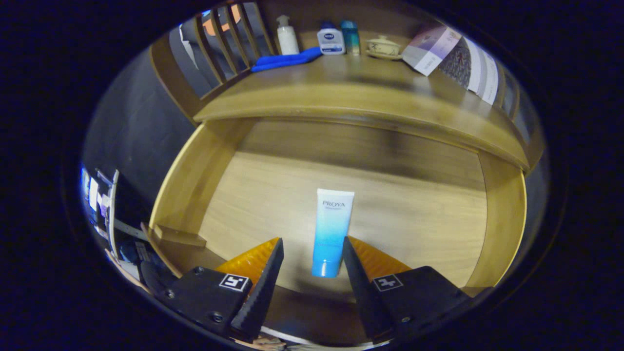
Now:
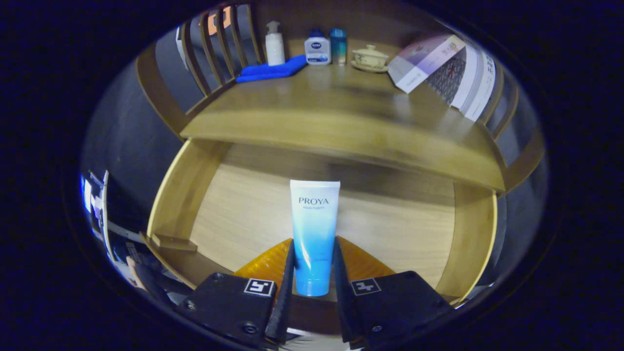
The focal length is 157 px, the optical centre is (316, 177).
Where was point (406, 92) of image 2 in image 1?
[425, 75]
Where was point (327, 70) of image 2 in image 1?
[342, 59]
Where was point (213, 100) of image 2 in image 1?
[229, 87]
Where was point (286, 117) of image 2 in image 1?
[308, 91]
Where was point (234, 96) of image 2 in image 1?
[249, 83]
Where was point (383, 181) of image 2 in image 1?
[412, 164]
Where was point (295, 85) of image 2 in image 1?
[311, 70]
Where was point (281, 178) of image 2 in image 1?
[301, 162]
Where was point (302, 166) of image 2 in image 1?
[325, 150]
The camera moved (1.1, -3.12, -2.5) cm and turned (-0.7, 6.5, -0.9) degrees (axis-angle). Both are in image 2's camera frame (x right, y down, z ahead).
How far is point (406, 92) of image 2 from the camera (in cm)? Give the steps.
Same point in image 1: (425, 75)
Lens distortion: too large to triangulate
Depth ≈ 20.4 cm
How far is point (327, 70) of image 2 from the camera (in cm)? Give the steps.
Same point in image 1: (342, 59)
Lens distortion: too large to triangulate
Depth ≈ 26.9 cm
